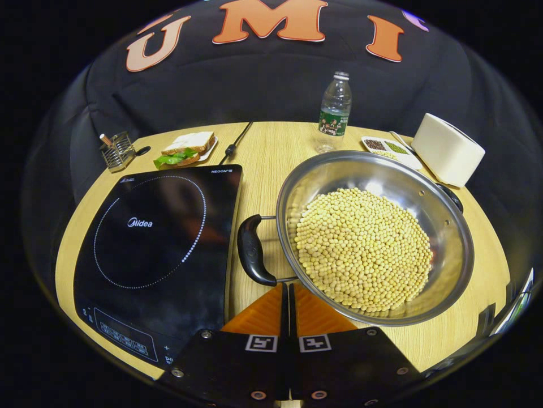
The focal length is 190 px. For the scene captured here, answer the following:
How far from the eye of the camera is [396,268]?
179 millimetres

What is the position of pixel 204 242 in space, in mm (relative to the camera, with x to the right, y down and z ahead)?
(-71, 46, 178)

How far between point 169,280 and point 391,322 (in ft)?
0.694

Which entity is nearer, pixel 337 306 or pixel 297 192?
pixel 337 306

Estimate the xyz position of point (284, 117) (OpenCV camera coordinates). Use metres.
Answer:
(0.042, -0.353, 0.586)

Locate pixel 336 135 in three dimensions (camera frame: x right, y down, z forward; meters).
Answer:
(0.132, -0.165, 0.337)

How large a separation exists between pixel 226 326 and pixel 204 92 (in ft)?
2.271

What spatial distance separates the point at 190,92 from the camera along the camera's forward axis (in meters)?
0.478

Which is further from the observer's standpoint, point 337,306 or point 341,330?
point 337,306

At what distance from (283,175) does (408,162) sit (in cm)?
32.5

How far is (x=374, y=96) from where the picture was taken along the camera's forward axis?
18.07 inches

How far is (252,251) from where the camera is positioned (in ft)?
0.502

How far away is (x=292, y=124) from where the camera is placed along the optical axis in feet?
1.746

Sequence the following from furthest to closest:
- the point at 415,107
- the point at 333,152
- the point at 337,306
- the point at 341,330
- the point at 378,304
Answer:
the point at 415,107 → the point at 333,152 → the point at 378,304 → the point at 337,306 → the point at 341,330

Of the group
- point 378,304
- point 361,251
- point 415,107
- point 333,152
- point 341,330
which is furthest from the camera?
point 415,107

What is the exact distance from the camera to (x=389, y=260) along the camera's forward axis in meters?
0.189

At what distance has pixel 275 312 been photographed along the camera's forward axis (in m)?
0.096

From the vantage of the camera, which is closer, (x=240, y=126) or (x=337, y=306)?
(x=337, y=306)

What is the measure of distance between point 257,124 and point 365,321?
0.598m

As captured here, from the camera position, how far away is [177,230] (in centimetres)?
18.8

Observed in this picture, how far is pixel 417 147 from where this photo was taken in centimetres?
38.9

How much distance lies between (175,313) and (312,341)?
0.131m

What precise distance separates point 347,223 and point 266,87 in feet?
1.814
